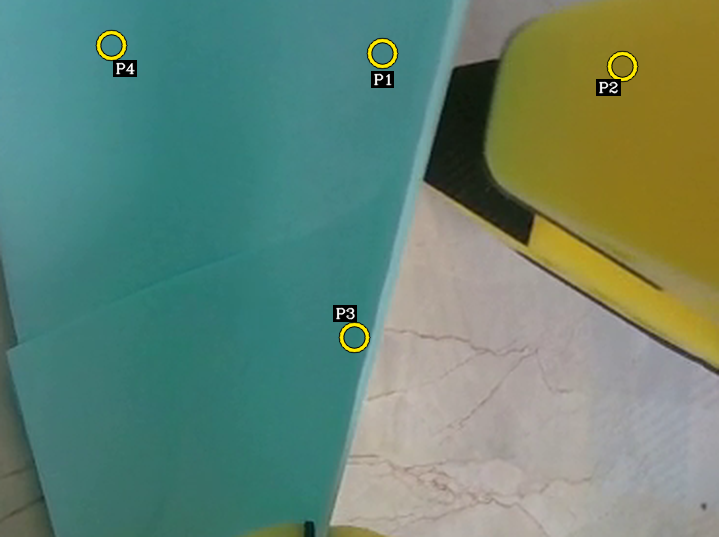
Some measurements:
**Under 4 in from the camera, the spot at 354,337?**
yep

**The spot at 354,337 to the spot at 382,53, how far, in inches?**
approximately 1.2 in

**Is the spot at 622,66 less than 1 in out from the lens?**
nope

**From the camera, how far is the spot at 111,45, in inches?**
approximately 3.0 in

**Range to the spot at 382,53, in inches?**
approximately 3.1 in

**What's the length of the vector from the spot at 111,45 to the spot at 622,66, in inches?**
approximately 1.9 in

